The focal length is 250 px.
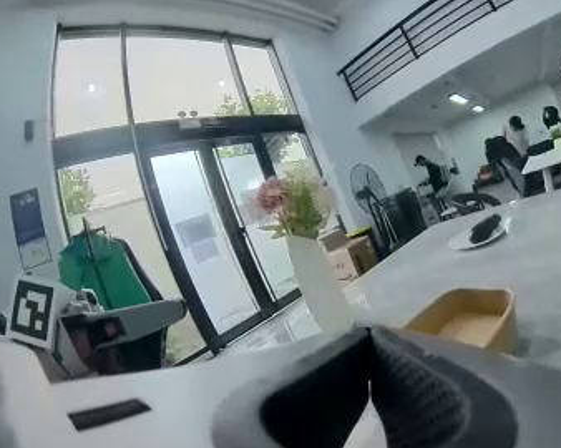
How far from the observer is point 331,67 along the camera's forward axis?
175.97 inches

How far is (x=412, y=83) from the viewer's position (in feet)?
10.889

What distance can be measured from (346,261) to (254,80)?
3.247 meters

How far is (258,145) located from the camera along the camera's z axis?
3611 millimetres

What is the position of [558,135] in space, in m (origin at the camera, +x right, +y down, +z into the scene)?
(1.811, -0.610, 0.929)

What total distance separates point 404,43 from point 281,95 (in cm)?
231.7

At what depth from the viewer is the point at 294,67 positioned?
13.099ft

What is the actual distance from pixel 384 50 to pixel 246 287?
4.495 meters

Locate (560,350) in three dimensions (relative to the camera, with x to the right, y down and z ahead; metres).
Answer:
(0.251, 0.135, 0.127)

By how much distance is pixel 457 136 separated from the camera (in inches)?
217.14

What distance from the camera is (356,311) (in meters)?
0.501

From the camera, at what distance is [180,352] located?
2.685 meters

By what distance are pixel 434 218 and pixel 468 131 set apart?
370.2 cm

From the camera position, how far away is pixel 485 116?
4.726 m

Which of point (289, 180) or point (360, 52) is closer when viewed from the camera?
point (289, 180)

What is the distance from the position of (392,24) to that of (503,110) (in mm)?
3956

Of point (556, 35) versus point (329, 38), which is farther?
point (329, 38)

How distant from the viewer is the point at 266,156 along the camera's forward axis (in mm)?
3644

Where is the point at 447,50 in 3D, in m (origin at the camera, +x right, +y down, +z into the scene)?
(2.310, -2.679, 2.678)

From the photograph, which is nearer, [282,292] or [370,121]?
[282,292]

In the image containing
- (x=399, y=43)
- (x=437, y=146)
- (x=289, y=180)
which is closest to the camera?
(x=289, y=180)

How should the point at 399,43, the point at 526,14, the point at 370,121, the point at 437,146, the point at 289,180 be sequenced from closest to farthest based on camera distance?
the point at 289,180 < the point at 526,14 < the point at 399,43 < the point at 370,121 < the point at 437,146

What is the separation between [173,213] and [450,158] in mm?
6770
